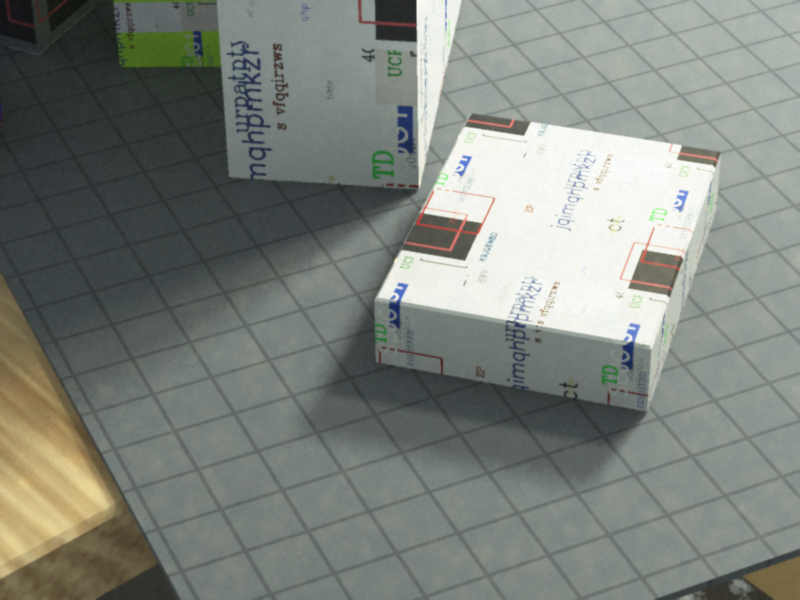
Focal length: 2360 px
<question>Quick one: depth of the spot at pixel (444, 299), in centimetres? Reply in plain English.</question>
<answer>Approximately 61.6 cm.</answer>
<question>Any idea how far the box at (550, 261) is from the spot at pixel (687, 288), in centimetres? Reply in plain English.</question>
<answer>Close to 4.5 cm.</answer>
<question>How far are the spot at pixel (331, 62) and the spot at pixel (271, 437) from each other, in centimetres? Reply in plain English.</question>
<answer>Looks like 12.2 cm.</answer>
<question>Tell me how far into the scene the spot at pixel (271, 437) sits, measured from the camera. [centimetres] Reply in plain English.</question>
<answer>Close to 60.7 cm.</answer>
